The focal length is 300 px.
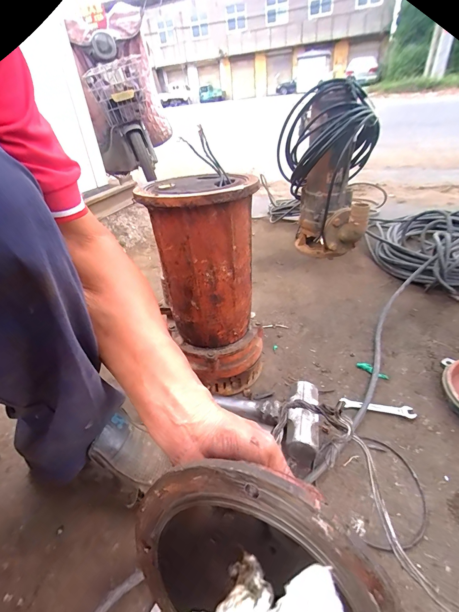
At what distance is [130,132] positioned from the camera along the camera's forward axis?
1903mm

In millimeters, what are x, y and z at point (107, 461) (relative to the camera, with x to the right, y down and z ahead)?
(-163, 208, 402)

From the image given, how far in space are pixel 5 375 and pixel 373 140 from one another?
1071 mm

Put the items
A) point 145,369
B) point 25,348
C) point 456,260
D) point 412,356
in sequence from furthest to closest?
1. point 456,260
2. point 412,356
3. point 145,369
4. point 25,348

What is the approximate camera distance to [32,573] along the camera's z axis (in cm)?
36.4

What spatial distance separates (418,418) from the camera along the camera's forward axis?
499 mm

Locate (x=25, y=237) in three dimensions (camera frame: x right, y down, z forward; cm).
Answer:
(-11.9, -4.0, 17.5)

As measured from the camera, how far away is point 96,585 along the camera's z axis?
1.160 ft

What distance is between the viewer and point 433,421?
1.613ft

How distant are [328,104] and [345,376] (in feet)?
2.408

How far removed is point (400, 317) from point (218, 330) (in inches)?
18.83

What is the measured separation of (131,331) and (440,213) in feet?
3.044

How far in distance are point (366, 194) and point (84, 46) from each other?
189.1cm

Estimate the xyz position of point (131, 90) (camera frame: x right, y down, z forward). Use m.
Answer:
(-0.555, -1.225, 1.706)

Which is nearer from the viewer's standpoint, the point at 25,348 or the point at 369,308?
the point at 25,348

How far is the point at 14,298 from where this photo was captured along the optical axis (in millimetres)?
183

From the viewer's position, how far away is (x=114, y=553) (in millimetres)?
376

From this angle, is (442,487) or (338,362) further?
(338,362)

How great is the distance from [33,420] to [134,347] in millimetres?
170

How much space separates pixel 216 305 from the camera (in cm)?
48.3

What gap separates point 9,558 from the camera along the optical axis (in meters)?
0.377

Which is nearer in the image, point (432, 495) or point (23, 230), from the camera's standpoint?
point (23, 230)

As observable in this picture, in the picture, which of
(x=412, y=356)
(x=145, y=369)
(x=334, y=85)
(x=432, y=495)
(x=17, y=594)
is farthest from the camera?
(x=334, y=85)
